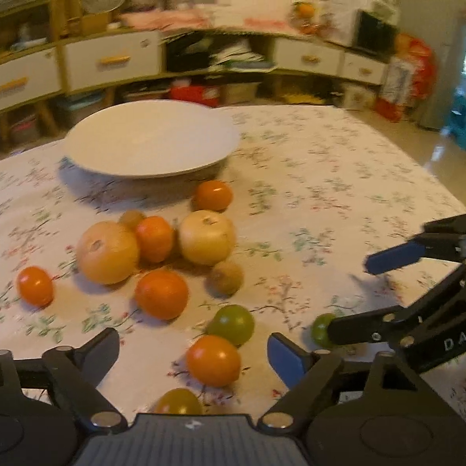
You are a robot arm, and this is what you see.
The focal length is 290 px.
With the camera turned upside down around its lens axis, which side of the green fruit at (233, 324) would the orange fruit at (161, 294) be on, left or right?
Right.
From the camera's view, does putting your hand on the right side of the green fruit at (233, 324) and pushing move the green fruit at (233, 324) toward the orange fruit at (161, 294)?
Yes.
